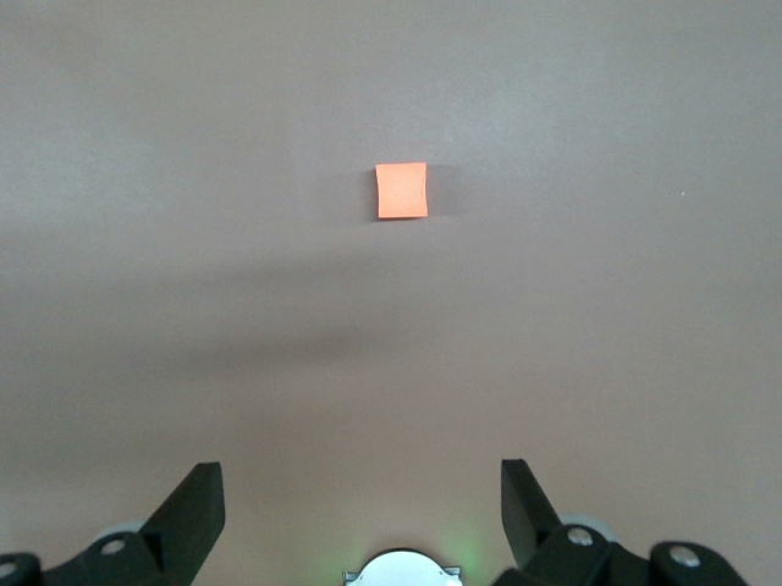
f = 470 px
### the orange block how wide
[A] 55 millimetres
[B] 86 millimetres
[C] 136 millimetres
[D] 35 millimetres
[A] 55 millimetres

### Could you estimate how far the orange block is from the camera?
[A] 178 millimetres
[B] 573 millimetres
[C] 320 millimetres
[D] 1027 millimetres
[B] 573 millimetres

